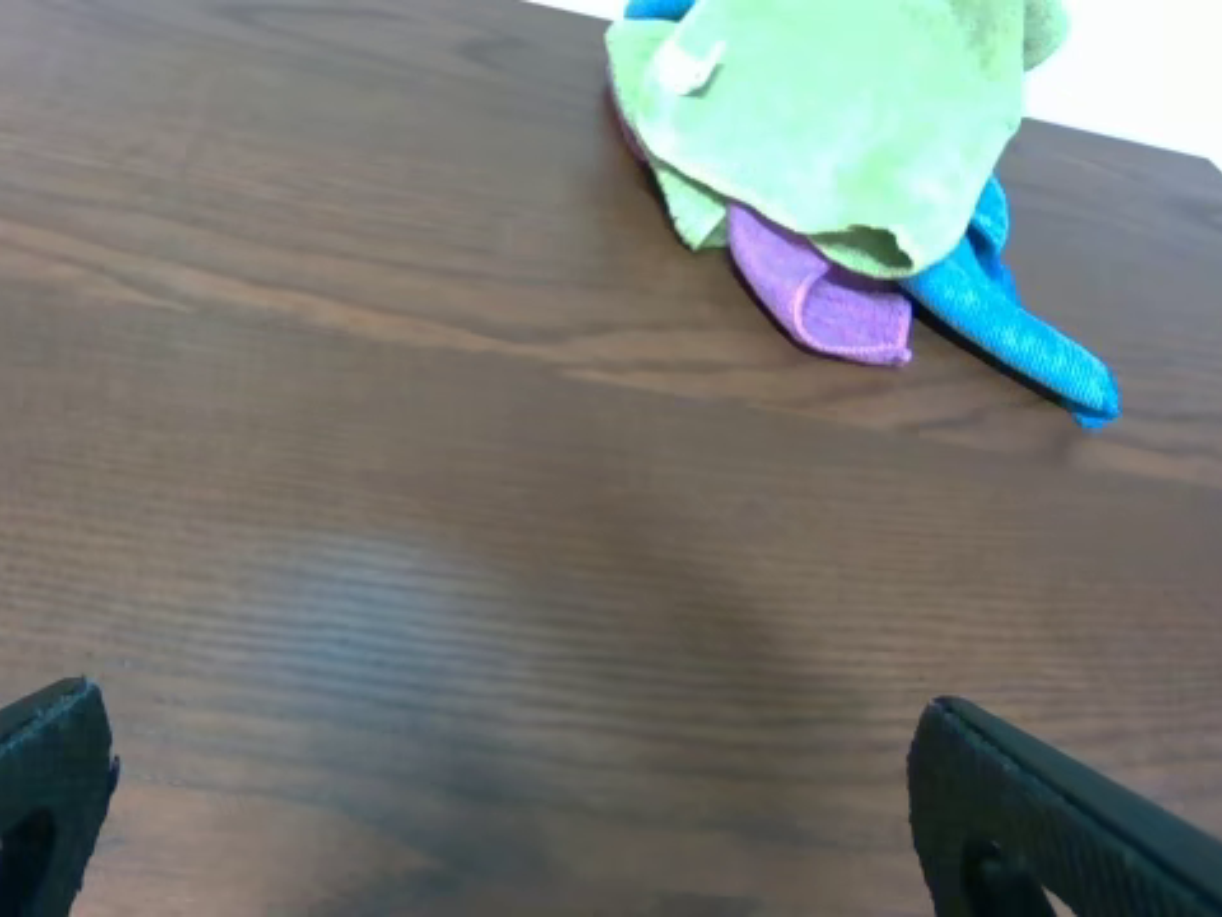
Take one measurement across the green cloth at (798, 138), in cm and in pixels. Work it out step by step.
Real size ≈ 16.9 cm
Opposite edges: (640, 138), (1009, 138)
Size in the image = 1009 - 640 = 369 px
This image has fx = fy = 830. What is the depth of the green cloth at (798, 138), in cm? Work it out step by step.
Depth = focal length × real size / size in the image = 830 × 16.9 / 369 = 38.0 cm
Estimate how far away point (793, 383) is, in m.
0.342
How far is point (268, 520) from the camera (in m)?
0.252
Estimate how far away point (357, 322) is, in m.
0.314
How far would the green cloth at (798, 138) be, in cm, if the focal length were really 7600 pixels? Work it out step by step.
Depth = focal length × real size / size in the image = 7600 × 16.9 / 369 = 348.1 cm
